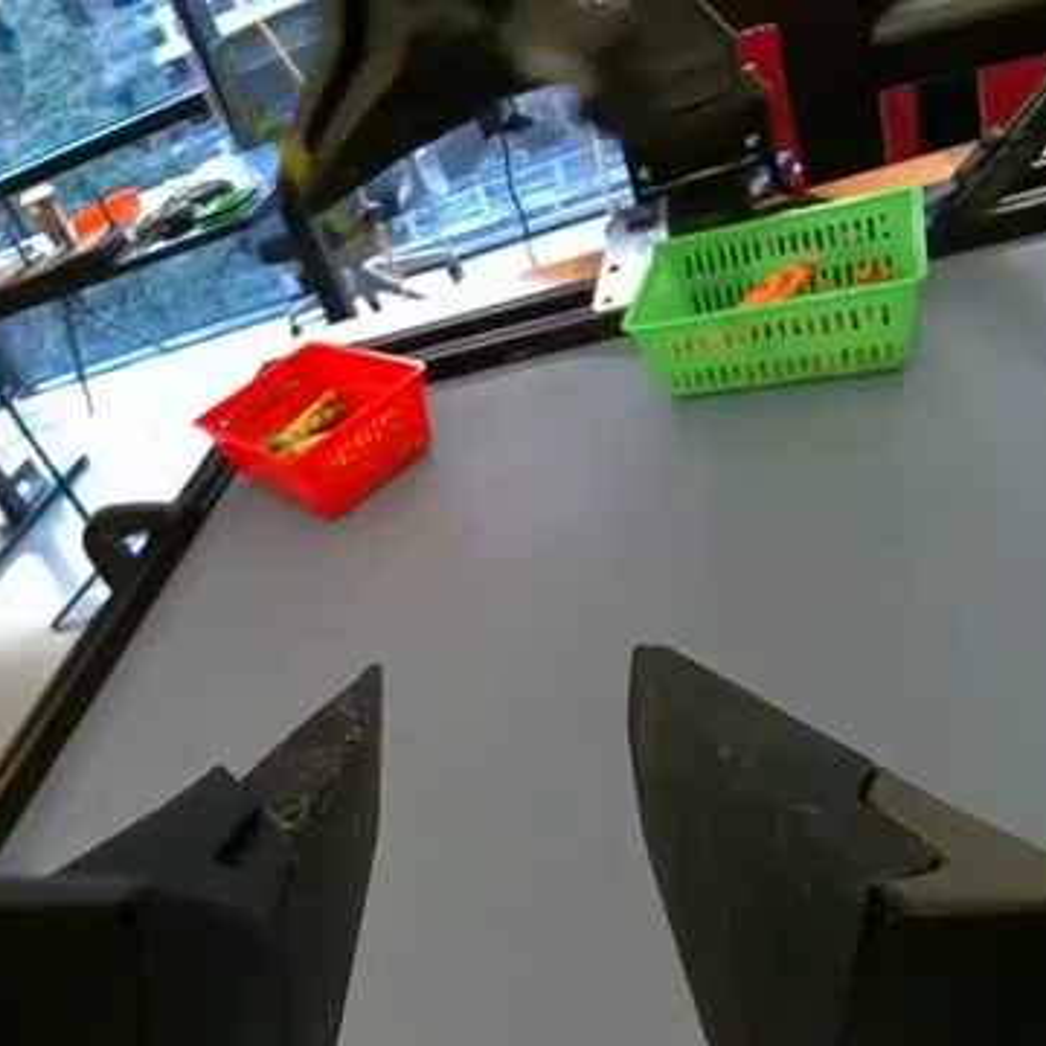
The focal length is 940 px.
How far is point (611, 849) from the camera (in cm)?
33.2
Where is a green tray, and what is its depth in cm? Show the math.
Position in the image: (835, 332)
Opposite edges: (630, 316), (926, 275)
Apparent size = √((926 - 630)² + (316 - 275)²) = 299 px
Physical size ≈ 15.5 cm
Distance from the camera = focal length · physical size / apparent size = 940 · 15.5 / 299 = 48.7 cm
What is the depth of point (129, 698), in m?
0.521
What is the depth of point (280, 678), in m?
0.483
